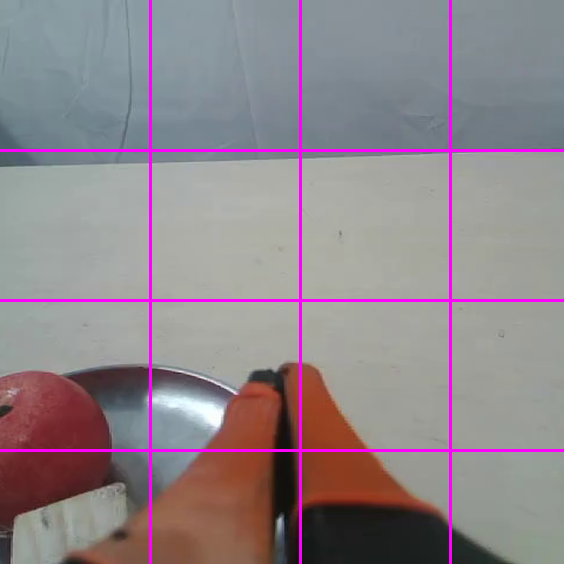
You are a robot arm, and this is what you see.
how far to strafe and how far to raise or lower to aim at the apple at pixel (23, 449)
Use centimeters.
Jog 11.4 cm to the left and 9.8 cm down.
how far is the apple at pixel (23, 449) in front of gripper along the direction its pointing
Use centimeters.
11.2 cm forward.
